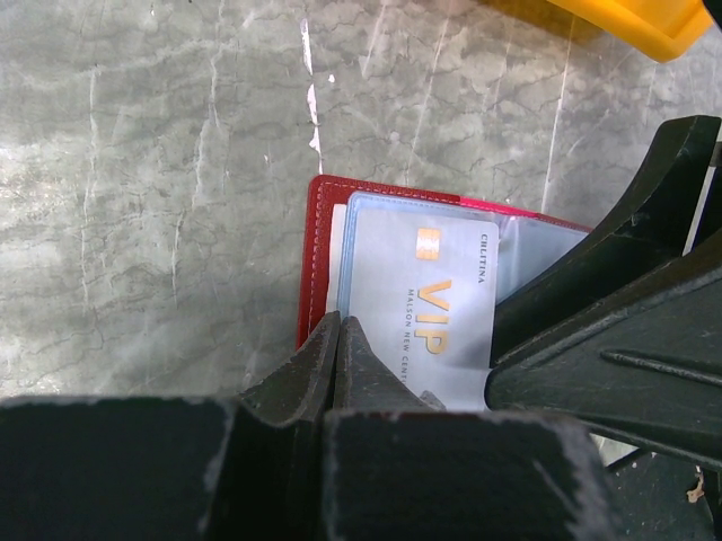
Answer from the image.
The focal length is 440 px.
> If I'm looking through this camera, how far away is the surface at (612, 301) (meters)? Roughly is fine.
0.12 meters
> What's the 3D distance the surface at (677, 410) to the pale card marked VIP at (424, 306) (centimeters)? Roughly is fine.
8 centimeters
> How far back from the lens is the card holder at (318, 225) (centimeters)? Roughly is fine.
15 centimeters
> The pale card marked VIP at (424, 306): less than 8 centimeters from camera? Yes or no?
no
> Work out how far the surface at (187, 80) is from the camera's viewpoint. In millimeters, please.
133 millimeters
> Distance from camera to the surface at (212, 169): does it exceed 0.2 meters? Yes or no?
no
